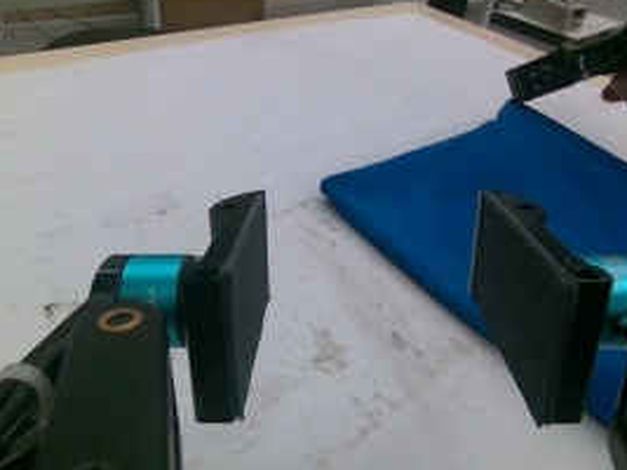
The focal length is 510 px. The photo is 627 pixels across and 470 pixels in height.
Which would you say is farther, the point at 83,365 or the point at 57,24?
the point at 57,24

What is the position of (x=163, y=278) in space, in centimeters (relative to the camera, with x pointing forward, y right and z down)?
(8.4, -2.5, 0.7)

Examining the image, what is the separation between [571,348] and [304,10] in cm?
286.1

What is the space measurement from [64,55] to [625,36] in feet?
1.308

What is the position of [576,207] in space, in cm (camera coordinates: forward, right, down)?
(30.1, 15.8, -1.6)

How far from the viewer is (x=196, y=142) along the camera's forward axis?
32.7cm

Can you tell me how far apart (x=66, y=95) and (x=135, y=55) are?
0.287ft

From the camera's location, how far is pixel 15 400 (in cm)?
6.5

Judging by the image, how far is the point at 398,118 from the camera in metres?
0.381

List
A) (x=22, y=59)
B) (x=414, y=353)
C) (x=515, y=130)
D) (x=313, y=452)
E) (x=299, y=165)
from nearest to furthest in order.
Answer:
1. (x=313, y=452)
2. (x=414, y=353)
3. (x=299, y=165)
4. (x=515, y=130)
5. (x=22, y=59)

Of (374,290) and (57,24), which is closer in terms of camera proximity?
(374,290)

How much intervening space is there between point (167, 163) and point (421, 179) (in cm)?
15.3

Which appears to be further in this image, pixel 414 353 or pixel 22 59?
pixel 22 59

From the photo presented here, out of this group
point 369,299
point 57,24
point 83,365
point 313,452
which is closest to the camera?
point 83,365

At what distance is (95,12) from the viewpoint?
2.176 m

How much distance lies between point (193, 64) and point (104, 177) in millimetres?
170

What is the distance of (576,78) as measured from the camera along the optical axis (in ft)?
0.990

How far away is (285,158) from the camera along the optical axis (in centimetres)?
32.1

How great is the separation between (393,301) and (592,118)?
0.983 feet

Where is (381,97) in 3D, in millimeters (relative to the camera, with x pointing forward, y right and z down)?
(405, 55, -110)

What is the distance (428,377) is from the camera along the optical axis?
0.673 ft

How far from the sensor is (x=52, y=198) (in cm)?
27.0

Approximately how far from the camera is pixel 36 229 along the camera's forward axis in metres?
0.251
